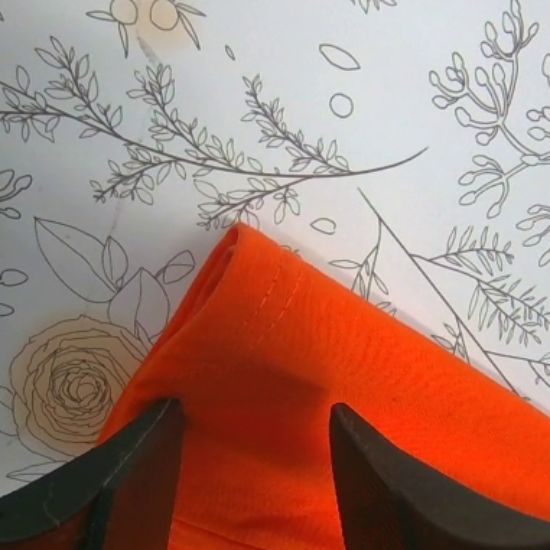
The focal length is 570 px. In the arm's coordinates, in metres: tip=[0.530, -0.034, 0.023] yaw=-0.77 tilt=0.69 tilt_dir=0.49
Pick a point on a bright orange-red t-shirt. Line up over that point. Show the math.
Bright orange-red t-shirt: pixel (269, 344)
Spot straight below the gripper: (246, 409)
Error right in the picture: about 0.005 m
Error up in the picture: about 0.020 m
Picture right, in the arm's axes = (cos(yaw), sin(yaw)) = (cos(-0.77), sin(-0.77)) = (0.718, -0.696)
Picture up, in the arm's axes = (-sin(yaw), cos(yaw)) = (0.696, 0.718)
Move = error right * picture right + error up * picture up = 0.005 * (0.718, -0.696) + 0.020 * (0.696, 0.718) = (0.018, 0.011) m
Target = tip + move = (0.530, -0.034) + (0.018, 0.011) = (0.548, -0.023) m
Length of the move = sqrt(0.018^2 + 0.011^2) = 0.021 m
Already lined up (within 0.02 m)? 0.021 >= 0.02, so no
